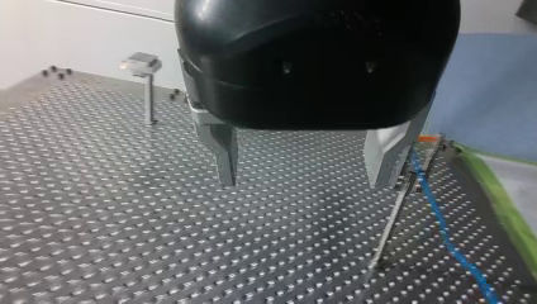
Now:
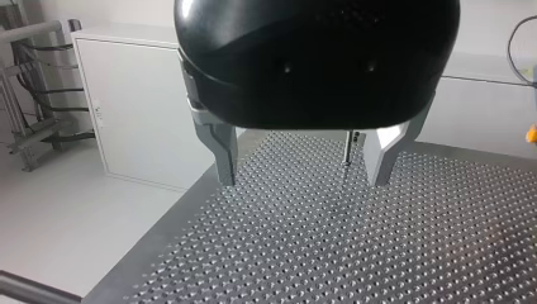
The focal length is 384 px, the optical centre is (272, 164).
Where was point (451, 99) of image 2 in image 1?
hidden
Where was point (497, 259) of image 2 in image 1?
[297, 227]
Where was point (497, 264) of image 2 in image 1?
[296, 232]
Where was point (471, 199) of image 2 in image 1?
[286, 163]
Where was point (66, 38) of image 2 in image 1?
out of view
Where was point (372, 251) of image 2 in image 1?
[146, 226]
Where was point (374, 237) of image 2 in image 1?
[155, 208]
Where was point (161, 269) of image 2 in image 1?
out of view
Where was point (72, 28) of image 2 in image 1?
out of view
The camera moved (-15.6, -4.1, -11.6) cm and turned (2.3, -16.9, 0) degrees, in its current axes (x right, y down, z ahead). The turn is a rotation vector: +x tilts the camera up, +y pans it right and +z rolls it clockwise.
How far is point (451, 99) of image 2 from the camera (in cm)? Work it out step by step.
Match in image 1: hidden, so can't triangulate
Estimated depth ≈ 124.7 cm
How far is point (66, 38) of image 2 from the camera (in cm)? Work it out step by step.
Match in image 1: out of view, so can't triangulate
Estimated depth ≈ 201.0 cm
